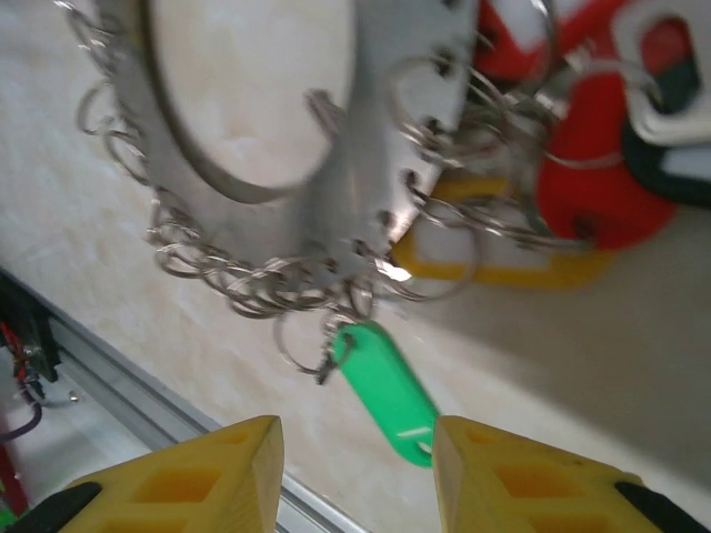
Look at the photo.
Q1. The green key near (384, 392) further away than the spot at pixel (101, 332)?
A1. No

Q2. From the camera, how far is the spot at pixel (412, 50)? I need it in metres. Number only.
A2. 0.088

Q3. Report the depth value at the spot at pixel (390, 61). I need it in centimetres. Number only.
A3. 9.2

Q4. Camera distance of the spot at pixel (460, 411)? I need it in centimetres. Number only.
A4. 11.7

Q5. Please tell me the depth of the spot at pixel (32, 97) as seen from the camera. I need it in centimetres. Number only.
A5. 21.1

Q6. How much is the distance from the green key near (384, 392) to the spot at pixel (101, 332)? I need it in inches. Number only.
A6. 8.2

